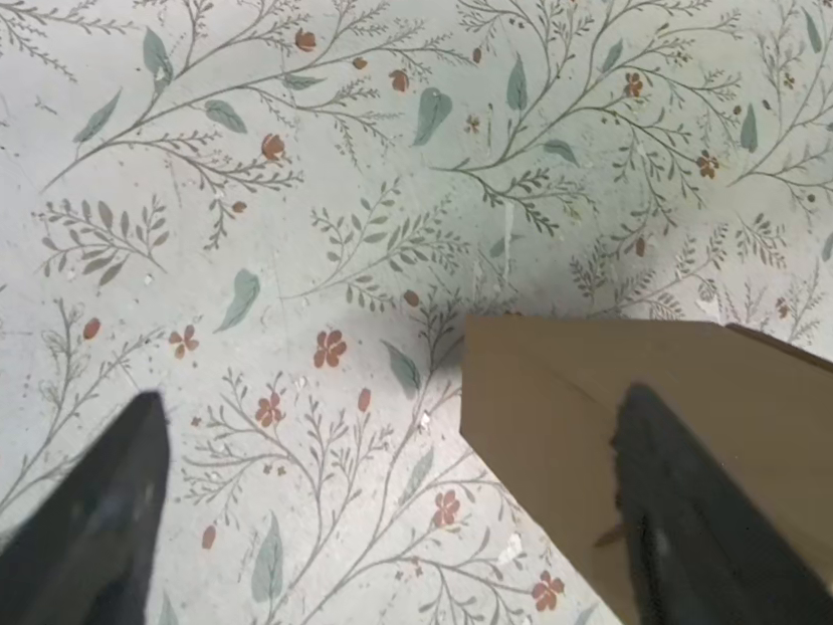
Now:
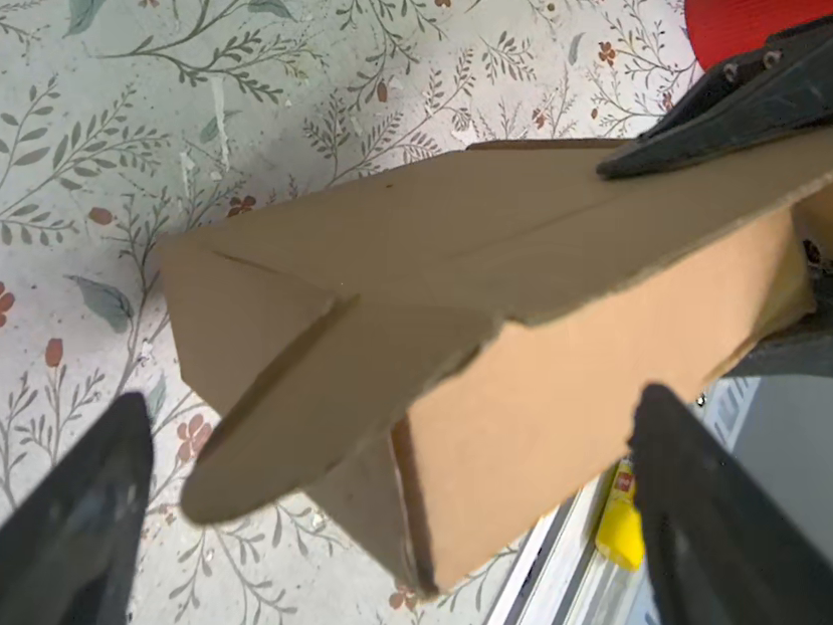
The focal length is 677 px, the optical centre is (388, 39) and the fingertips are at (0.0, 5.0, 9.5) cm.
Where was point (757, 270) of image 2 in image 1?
out of view
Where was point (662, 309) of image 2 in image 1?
out of view
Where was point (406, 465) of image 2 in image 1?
out of view
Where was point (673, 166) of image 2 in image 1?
out of view
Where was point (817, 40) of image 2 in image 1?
out of view
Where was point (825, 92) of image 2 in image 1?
out of view
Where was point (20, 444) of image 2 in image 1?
[331, 465]
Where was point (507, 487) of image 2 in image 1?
out of view
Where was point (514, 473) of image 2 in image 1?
out of view
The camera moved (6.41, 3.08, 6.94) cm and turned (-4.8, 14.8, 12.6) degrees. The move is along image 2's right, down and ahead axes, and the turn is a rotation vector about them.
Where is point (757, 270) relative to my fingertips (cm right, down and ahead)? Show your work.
Same point in image 1: out of view, so can't triangulate
Depth ≈ 17.8 cm
Right of the camera ≈ 9.7 cm
Down from the camera ≈ 5.7 cm
From the fingertips = (right, down, depth) - fingertips = (9.7, 5.7, 17.8) - (0.0, 5.0, 9.5) = (9.7, 0.7, 8.3) cm
Would the fingertips close on that exact spot? no
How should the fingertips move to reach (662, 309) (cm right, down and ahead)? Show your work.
Same point in image 1: out of view, so can't triangulate
Depth ≈ 15.0 cm
Right of the camera ≈ 6.1 cm
Down from the camera ≈ 5.6 cm
From the fingertips = (right, down, depth) - fingertips = (6.1, 5.6, 15.0) - (0.0, 5.0, 9.5) = (6.1, 0.6, 5.5) cm
Would the fingertips close on that exact spot? no
